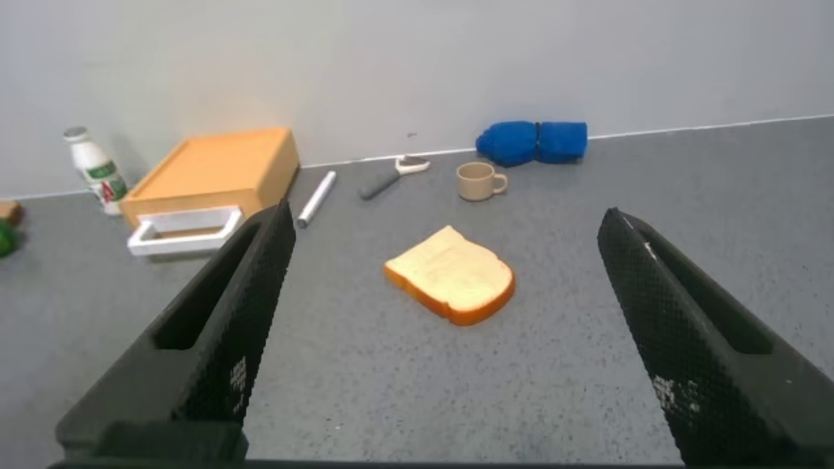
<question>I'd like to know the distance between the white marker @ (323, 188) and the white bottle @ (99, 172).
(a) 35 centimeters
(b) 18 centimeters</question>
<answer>a</answer>
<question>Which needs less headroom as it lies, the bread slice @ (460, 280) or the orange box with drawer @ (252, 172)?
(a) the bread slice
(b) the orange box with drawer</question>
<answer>a</answer>
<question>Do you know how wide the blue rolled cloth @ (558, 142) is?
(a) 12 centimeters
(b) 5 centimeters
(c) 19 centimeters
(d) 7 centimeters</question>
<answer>d</answer>
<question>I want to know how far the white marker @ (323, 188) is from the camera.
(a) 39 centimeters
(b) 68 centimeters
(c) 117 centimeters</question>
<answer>b</answer>
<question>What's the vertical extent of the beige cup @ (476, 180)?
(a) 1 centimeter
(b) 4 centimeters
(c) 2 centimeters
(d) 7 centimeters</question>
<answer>b</answer>
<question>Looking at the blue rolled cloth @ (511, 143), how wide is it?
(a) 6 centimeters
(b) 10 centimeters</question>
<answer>b</answer>
